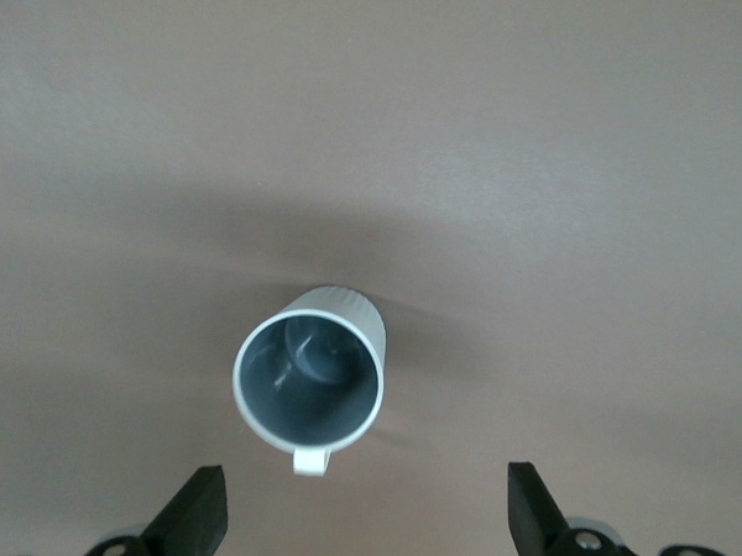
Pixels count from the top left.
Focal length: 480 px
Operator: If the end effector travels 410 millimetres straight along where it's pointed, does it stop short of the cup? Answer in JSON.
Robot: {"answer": false}
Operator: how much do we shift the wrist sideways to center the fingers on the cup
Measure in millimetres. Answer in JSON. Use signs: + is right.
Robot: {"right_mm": -51}
